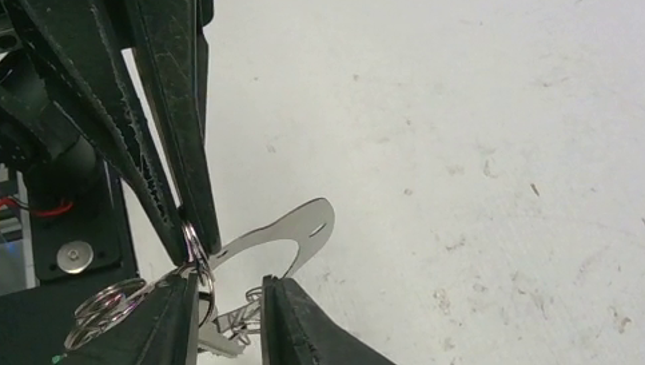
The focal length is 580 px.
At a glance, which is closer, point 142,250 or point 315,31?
point 142,250

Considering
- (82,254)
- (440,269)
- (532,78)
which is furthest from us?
(532,78)

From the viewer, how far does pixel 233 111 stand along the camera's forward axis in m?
0.552

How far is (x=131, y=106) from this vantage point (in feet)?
0.445

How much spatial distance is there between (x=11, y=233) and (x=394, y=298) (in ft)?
1.057

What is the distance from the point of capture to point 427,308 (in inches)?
18.19

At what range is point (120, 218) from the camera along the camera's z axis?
1.556 feet

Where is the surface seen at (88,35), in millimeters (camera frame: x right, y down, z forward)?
(-53, -34, 127)

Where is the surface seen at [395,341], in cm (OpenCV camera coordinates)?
(5.4, 12.1, 44.5)

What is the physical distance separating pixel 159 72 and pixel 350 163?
0.400m

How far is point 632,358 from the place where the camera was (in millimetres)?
456

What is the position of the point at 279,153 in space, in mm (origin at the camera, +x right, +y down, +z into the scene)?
(-40, -26, 531)

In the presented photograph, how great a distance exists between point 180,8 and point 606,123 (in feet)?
1.751

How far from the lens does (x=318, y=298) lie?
18.02 inches

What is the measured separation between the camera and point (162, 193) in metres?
0.143

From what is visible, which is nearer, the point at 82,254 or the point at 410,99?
the point at 82,254

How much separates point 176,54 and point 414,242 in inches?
15.03

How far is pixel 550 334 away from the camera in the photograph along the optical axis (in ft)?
1.510

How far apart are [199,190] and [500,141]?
45.5 cm

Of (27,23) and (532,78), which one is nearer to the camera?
(27,23)

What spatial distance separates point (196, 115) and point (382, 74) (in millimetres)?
467

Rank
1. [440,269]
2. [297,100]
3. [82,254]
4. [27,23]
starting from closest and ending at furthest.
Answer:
[27,23] → [82,254] → [440,269] → [297,100]

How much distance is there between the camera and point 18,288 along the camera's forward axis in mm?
435
